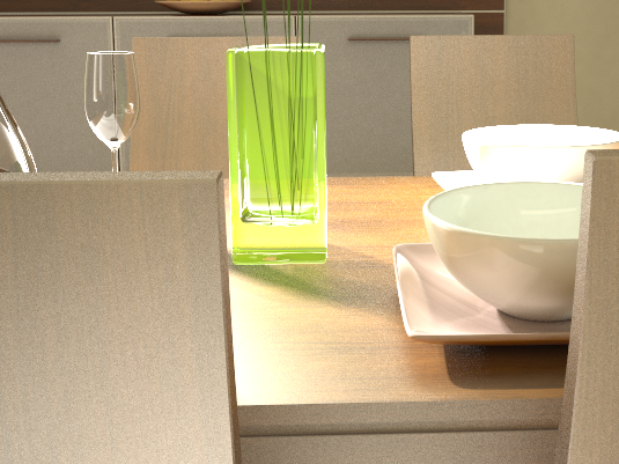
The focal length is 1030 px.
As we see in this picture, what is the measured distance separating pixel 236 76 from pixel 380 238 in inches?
11.9

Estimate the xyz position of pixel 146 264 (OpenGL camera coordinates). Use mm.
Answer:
(-76, -15, -495)

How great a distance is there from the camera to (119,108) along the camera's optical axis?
140 centimetres

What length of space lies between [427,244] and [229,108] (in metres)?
0.27

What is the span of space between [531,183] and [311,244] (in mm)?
272

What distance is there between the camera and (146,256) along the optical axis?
49 centimetres

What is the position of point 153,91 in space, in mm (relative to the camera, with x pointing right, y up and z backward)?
(-324, 292, -2155)

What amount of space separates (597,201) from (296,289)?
605 millimetres

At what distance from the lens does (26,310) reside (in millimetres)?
507

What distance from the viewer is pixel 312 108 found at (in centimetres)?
116

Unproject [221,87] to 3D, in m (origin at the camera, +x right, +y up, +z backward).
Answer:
(-0.18, 0.30, -2.15)

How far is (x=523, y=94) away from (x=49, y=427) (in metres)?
1.75

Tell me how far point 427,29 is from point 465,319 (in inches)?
104

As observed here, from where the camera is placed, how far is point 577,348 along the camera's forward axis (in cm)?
57

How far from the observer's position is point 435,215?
39.7 inches

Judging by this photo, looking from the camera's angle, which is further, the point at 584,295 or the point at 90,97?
the point at 90,97

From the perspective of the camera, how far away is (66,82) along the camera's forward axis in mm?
3558

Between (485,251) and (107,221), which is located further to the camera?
(485,251)

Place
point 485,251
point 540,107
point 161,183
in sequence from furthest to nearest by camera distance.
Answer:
point 540,107, point 485,251, point 161,183

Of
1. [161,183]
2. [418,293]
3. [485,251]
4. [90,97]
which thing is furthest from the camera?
[90,97]

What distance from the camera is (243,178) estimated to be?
3.89 ft

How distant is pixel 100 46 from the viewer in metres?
3.52

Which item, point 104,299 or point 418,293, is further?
point 418,293
